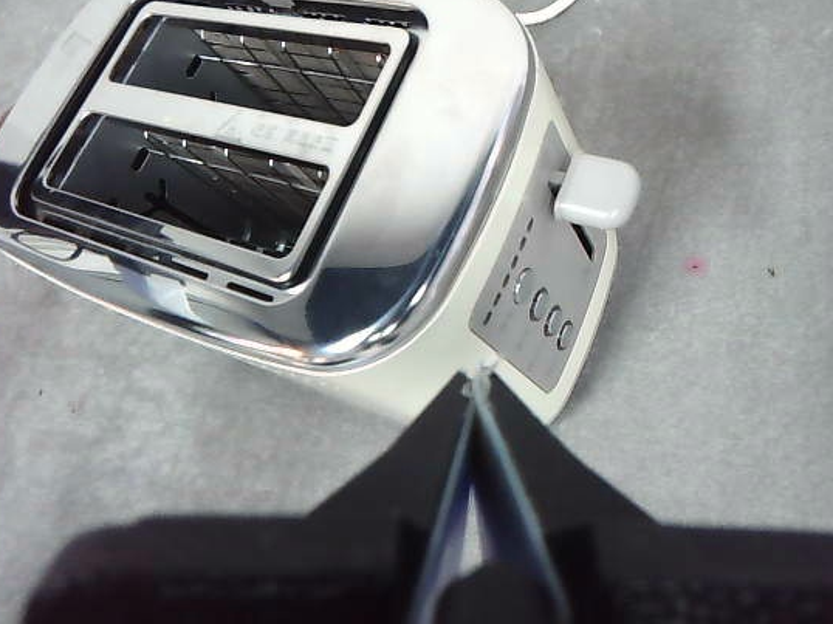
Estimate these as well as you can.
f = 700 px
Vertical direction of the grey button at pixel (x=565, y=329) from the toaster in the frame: down
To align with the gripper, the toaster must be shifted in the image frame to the right.
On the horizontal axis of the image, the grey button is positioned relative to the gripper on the right.
